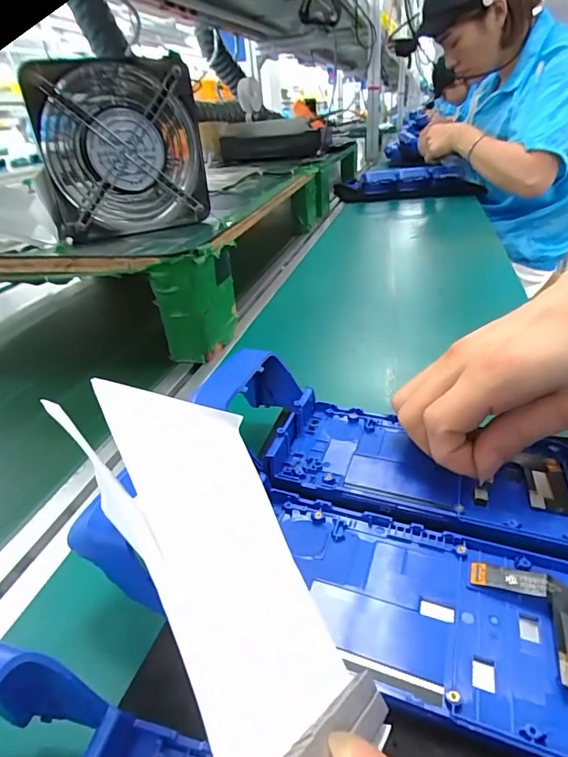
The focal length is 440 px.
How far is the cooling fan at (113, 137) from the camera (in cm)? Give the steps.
Opposite edges: (96, 58), (127, 236)
True size ≈ 17.6 cm
Size in the image = √((127 - 96)² + (236 - 58)²) = 181 px
Depth = focal length · true size / size in the image = 440 · 17.6 / 181 = 42.8 cm
